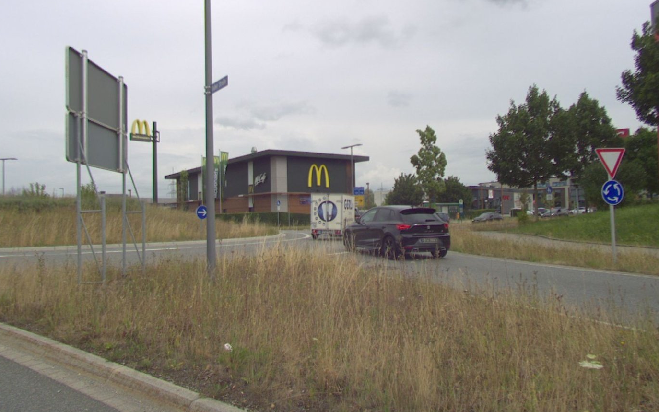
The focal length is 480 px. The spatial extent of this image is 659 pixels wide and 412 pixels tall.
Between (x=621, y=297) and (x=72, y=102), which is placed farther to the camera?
(x=621, y=297)

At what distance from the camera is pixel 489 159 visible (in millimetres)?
31124

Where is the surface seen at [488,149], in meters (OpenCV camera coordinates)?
(9.94, -3.45, 30.71)

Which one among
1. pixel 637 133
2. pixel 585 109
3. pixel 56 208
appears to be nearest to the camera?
pixel 56 208

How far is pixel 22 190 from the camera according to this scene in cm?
2431

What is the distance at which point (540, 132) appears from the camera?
28440 mm

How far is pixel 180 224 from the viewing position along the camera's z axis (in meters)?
23.1

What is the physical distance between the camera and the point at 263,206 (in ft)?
210

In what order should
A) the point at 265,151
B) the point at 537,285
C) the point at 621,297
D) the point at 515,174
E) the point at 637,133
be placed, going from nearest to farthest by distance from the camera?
the point at 621,297 → the point at 537,285 → the point at 515,174 → the point at 637,133 → the point at 265,151

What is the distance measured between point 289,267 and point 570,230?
1699 centimetres

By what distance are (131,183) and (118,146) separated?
66cm

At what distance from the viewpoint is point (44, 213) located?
19367 mm

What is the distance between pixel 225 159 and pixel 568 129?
4585 centimetres

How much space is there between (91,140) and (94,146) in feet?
0.31

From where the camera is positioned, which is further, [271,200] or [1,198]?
[271,200]

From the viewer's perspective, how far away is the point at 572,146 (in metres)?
30.0

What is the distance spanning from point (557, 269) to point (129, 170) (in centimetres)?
907

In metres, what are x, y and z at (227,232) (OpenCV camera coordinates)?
(-5.01, 1.25, 23.11)

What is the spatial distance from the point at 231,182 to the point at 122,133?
64341 millimetres

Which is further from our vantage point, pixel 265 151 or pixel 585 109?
pixel 265 151

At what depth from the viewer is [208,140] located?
304 inches

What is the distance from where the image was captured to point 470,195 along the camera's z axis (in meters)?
73.0

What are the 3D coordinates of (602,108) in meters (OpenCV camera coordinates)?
(19.58, -6.86, 35.58)
